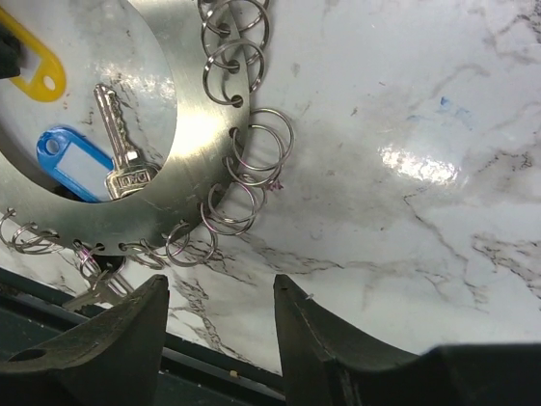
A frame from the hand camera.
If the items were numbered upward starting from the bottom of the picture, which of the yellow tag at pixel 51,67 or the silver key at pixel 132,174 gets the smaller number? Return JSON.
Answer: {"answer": "the silver key"}
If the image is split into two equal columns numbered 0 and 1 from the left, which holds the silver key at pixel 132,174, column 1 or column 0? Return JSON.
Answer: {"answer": "column 0"}
